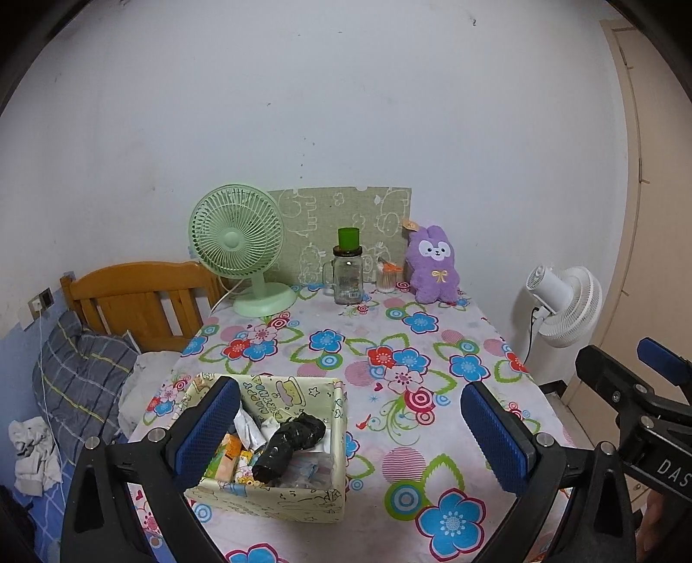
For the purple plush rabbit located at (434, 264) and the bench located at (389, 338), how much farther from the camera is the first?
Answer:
About 114 mm
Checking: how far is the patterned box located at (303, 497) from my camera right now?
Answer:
About 179 mm
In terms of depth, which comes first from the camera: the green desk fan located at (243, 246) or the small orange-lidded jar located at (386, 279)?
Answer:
The green desk fan
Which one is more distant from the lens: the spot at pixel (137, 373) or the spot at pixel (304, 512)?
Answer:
The spot at pixel (137, 373)
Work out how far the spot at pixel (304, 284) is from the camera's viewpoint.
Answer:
About 800 mm
